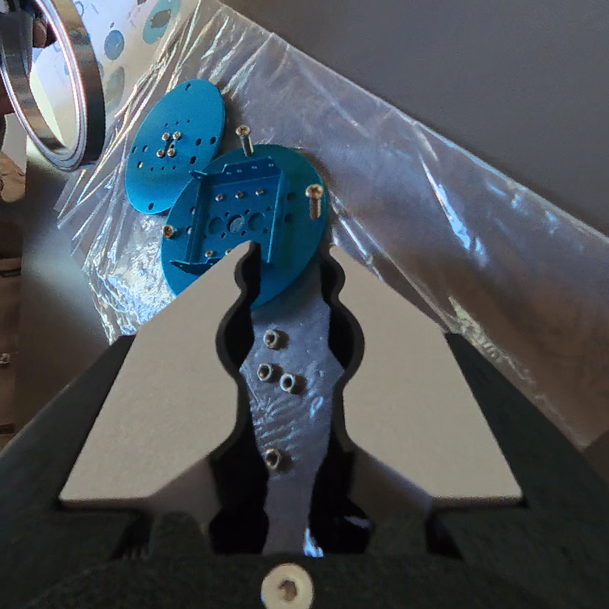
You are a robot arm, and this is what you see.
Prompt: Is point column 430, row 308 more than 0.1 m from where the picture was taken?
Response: yes

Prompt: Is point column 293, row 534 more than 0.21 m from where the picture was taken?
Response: no

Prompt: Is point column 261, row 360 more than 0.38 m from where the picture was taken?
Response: no

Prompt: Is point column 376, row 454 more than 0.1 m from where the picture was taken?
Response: no

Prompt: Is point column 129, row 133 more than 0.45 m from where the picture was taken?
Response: no

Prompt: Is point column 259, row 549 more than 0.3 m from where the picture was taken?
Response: no

